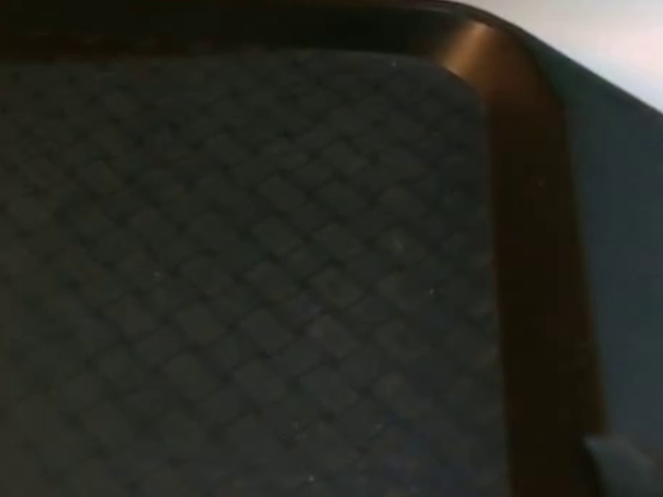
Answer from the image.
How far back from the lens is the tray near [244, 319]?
about 11.5in
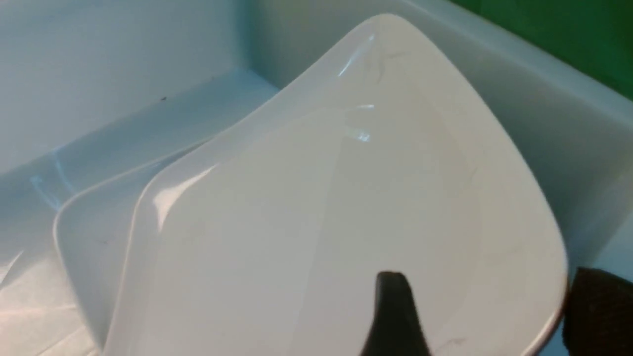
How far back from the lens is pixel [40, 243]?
about 13.1in
